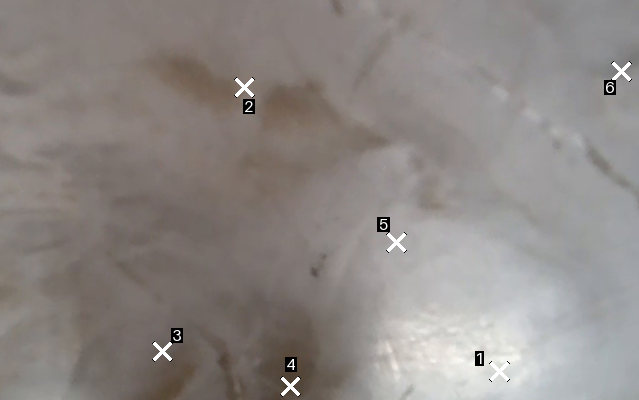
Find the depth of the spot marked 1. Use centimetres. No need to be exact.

9 cm

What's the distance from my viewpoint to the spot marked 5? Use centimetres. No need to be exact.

8 cm

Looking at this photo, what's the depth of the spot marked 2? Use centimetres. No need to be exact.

6 cm

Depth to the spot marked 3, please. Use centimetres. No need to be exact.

8 cm

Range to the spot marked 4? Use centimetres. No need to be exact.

8 cm

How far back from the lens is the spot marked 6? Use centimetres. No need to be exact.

7 cm

